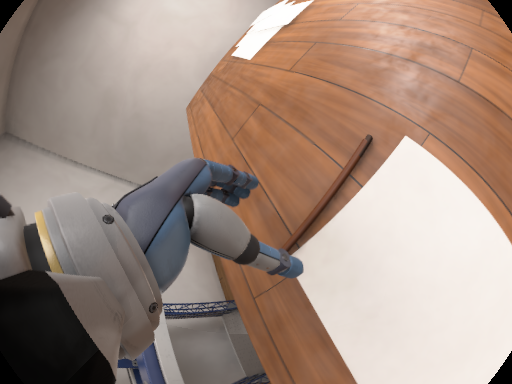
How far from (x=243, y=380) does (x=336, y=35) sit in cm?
147.8

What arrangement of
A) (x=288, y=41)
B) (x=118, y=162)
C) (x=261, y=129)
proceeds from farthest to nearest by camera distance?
(x=118, y=162)
(x=288, y=41)
(x=261, y=129)

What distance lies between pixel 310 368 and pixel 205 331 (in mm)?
1207

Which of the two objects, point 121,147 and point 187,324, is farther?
point 121,147

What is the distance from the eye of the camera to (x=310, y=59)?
313 mm

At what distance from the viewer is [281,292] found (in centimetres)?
21.9

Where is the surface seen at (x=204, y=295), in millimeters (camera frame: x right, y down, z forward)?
(-406, 817, 1233)

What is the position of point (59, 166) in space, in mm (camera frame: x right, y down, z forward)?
(-1772, -230, 928)

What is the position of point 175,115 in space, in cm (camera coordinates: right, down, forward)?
(-67.7, -64.3, 133.1)

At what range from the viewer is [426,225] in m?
0.12

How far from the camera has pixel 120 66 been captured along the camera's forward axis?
0.85 meters

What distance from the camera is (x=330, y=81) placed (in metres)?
0.26

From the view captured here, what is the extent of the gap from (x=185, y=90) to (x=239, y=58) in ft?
2.63

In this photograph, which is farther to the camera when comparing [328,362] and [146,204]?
[328,362]

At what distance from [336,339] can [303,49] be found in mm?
557

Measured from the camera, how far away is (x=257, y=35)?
0.59m

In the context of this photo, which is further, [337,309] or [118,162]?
[118,162]

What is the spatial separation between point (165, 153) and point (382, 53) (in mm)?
1702

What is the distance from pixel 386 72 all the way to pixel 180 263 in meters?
0.33

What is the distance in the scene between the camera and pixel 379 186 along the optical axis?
0.554 ft

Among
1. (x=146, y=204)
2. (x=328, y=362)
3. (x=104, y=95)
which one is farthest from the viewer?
(x=104, y=95)

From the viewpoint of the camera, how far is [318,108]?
0.870ft

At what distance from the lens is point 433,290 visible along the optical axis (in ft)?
0.31
